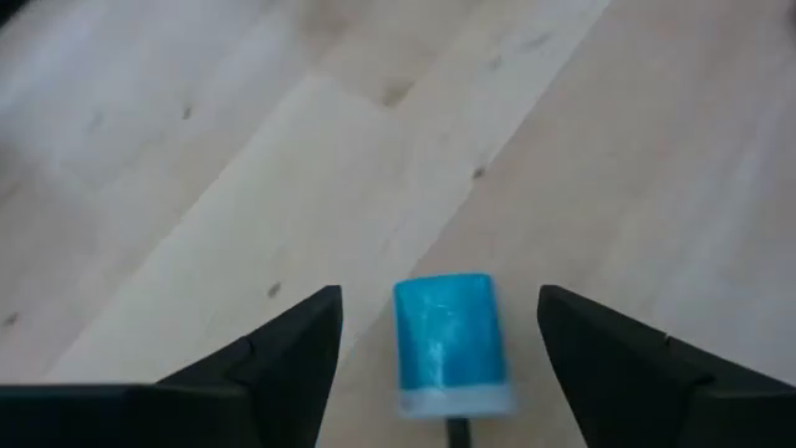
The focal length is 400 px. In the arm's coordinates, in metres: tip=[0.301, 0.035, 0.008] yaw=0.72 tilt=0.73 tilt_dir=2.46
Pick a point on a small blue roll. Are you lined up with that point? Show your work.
Small blue roll: pixel (452, 339)
Where the gripper would land, going straight down: (438, 298)
Gap right in the image ≈ 0.004 m
Gap up in the image ≈ -0.011 m
Image right, in the arm's axes = (cos(yaw), sin(yaw)) = (cos(0.72), sin(0.72)) = (0.752, 0.659)
Image up, in the arm's axes = (-sin(yaw), cos(yaw)) = (-0.659, 0.752)
Move = gap right × image right + gap up × image up = 0.004 × (0.752, 0.659) + (-0.011) × (-0.659, 0.752) = (0.010, -0.006) m
Target = tip + move = (0.301, 0.035) + (0.010, -0.006) = (0.311, 0.029) m
Distance to move = √(0.010² + (-0.006)²) = 0.012 m
Lined up (within 0.02 m)? 0.012 < 0.02, so yes
